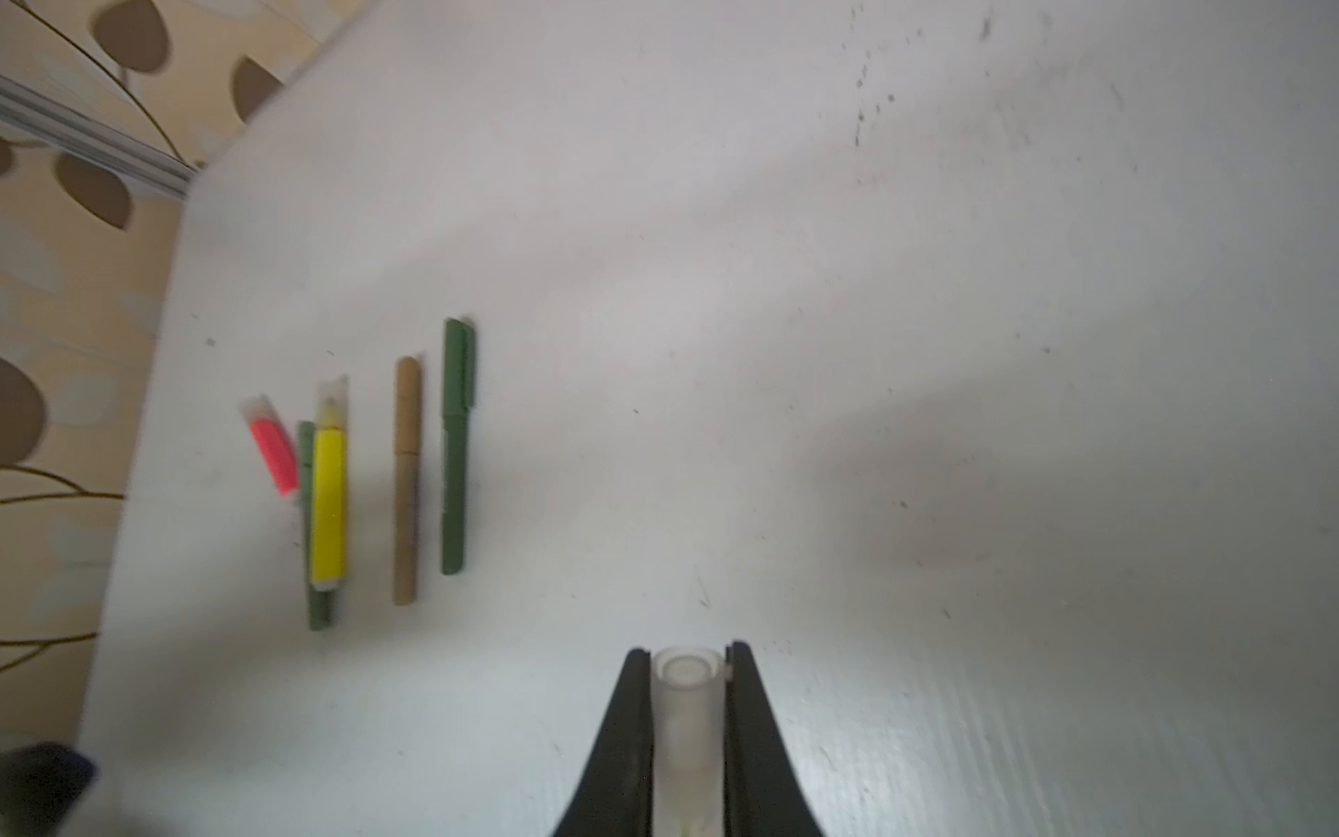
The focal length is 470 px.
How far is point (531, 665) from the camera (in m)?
0.215
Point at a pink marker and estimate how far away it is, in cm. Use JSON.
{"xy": [275, 452], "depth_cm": 34.3}
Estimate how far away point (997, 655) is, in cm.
14.2
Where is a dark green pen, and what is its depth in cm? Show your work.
Position in the image: (455, 448)
Edges: (452, 574), (461, 318)
Size in pixels = √((461 - 452)² + (574 - 318)²) = 256 px
Actual size ≈ 13.6 cm
Distance from the camera = focal length · actual size / size in pixels = 470 · 13.6 / 256 = 25.0 cm
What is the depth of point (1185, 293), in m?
0.140
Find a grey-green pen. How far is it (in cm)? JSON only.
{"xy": [312, 522], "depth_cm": 29.8}
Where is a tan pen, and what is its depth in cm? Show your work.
Position in the image: (406, 479)
Edges: (405, 605), (408, 357)
Size in pixels = √((408 - 405)² + (605 - 357)²) = 248 px
Actual size ≈ 13.7 cm
Distance from the camera = focal length · actual size / size in pixels = 470 · 13.7 / 248 = 26.0 cm
